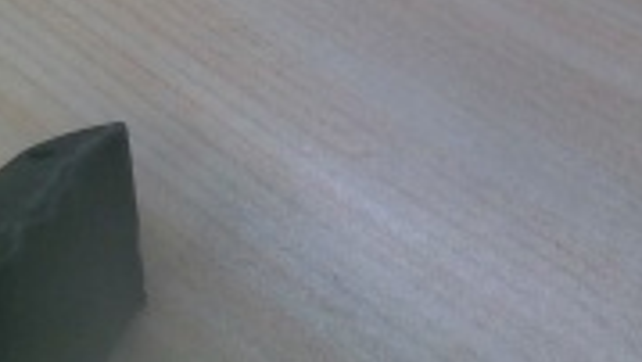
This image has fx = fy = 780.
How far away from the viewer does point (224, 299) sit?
Looks like 105 mm.
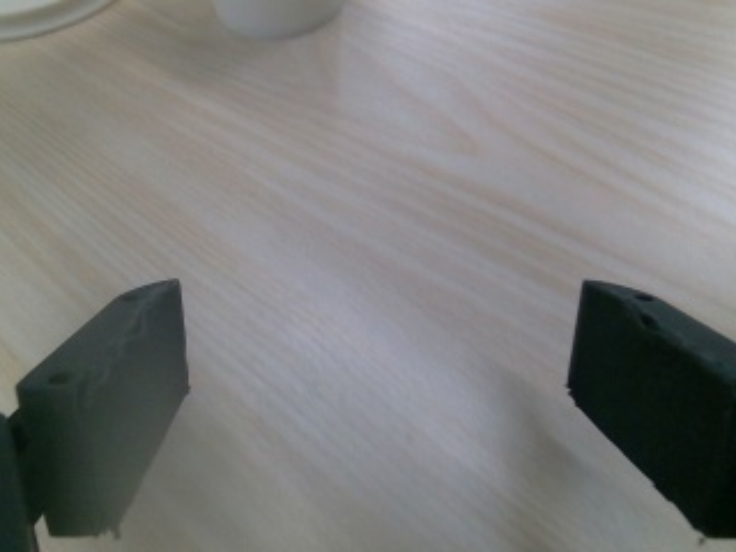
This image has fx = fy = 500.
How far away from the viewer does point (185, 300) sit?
Looks like 134 mm.
